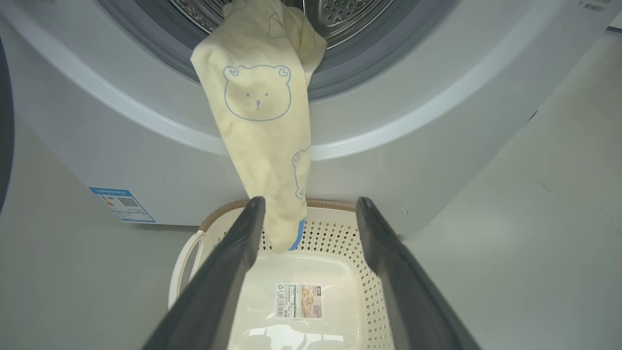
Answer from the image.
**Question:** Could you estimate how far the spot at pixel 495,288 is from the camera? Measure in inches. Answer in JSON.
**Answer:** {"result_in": 18.1}

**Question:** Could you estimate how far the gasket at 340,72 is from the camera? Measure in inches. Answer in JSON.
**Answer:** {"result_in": 9.5}

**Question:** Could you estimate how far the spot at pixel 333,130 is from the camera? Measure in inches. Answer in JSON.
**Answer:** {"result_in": 11.8}

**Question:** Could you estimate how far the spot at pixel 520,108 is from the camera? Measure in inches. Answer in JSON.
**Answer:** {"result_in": 9.9}

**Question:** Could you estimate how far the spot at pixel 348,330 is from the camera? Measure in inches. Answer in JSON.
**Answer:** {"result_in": 15.2}

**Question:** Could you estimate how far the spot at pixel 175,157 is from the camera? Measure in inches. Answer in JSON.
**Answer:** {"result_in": 12.2}

